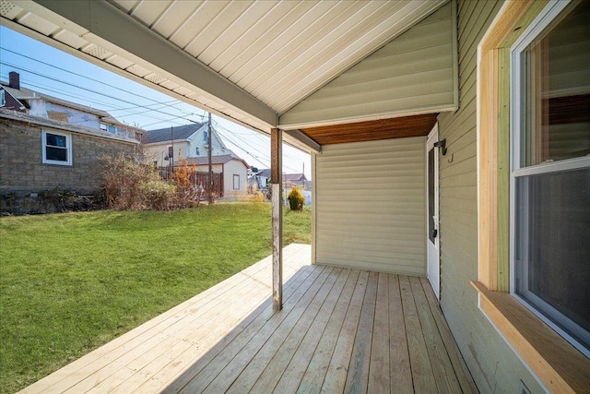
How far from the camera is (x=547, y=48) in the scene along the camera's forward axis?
1.05 m

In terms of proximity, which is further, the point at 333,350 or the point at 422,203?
the point at 422,203

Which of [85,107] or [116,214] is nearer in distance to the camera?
[116,214]

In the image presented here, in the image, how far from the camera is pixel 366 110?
8.03 ft

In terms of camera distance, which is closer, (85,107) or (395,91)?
(395,91)

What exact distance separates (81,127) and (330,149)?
865cm

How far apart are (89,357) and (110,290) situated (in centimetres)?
152

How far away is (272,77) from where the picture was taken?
2174mm

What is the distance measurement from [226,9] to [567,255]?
2.01 m

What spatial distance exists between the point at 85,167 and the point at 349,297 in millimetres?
9231

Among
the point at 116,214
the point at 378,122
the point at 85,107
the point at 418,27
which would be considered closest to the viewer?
the point at 418,27

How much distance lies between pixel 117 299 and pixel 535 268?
404cm

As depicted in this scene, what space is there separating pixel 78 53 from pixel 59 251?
15.7 feet

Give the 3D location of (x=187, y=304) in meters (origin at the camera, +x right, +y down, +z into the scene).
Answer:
(-1.34, 1.34, 2.97)

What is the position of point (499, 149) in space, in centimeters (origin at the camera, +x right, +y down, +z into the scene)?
(114, -26, 133)

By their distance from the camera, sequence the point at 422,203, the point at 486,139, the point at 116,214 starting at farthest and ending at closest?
the point at 116,214
the point at 422,203
the point at 486,139

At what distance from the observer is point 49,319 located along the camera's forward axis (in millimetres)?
2535

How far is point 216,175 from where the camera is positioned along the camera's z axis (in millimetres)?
11336

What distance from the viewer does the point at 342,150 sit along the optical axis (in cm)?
452

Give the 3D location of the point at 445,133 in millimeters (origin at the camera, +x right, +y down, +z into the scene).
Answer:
(1637, -691, 2586)

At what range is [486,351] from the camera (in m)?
1.55

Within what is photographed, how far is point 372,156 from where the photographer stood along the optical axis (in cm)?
432

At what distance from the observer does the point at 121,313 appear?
8.95 ft
